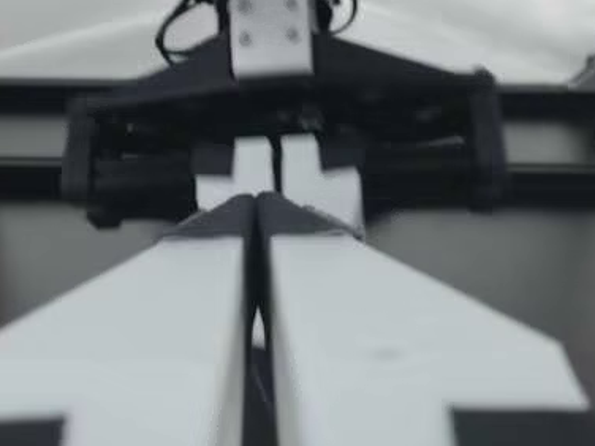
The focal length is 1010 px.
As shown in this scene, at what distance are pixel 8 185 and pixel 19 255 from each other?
0.341 feet

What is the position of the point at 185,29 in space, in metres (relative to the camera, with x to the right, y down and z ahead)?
(-0.117, -0.204, 1.050)

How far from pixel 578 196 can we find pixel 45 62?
1.728 ft

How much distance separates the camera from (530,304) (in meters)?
0.659

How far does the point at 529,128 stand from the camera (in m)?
0.877

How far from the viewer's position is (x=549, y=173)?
78.3cm

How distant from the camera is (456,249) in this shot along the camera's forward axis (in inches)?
28.14

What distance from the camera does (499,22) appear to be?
98.4 cm

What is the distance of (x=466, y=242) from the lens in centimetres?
72.1

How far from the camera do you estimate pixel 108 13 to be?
98.5 centimetres

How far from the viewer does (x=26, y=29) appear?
970 millimetres

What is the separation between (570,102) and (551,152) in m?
0.093

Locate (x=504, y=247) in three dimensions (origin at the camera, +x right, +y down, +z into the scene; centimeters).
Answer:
(14.5, 1.7, 71.6)

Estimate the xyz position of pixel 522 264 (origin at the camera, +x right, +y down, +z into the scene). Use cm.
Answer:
(15.4, 2.9, 69.7)

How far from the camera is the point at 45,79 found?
35.94 inches
